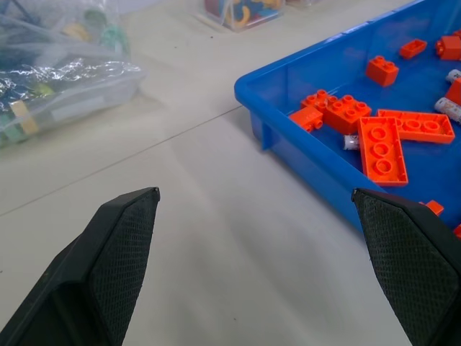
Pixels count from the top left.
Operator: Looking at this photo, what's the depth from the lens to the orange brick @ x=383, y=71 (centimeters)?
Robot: around 29.0 cm
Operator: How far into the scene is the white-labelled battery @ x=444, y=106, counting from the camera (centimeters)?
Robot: around 25.8 cm
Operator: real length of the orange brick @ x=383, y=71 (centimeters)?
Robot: around 3.3 cm
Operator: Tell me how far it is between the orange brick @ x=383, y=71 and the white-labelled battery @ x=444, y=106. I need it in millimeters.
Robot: around 67 mm
